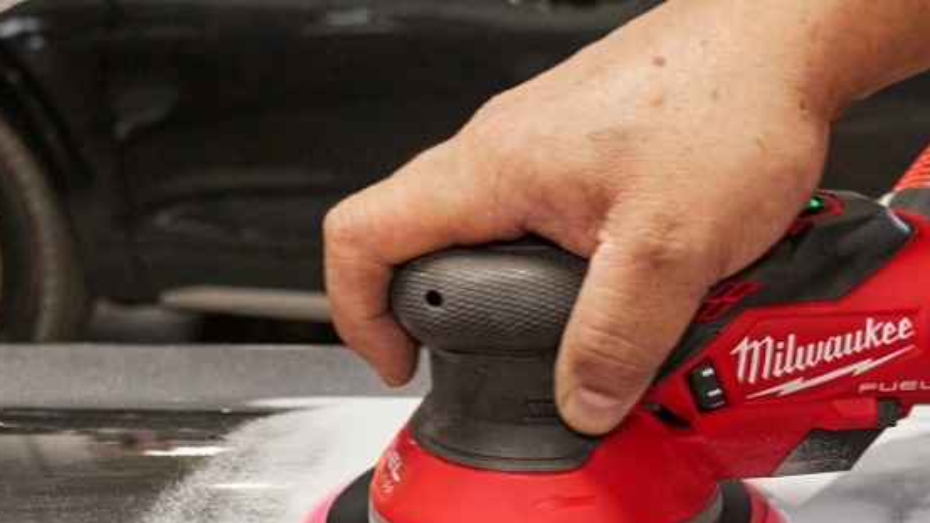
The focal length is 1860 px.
range delta the spot at pixel (907, 513) minus the black rubber grip located at (490, 298)	4.9 in
camera depth of the orbital sander located at (686, 448)	23.5 in
depth reading for the spot at pixel (518, 222)	21.8 in
Distance (the black rubber grip located at (490, 298), the spot at pixel (907, 513))	8.0 in
distance camera to the spot at pixel (740, 4)	21.8 in
line length the orbital sander located at (686, 448) to the spot at pixel (723, 333)	1.7 in
the spot at pixel (723, 333) camera depth	22.6 in
the spot at pixel (518, 222)–the spot at pixel (740, 4) distance	3.6 in
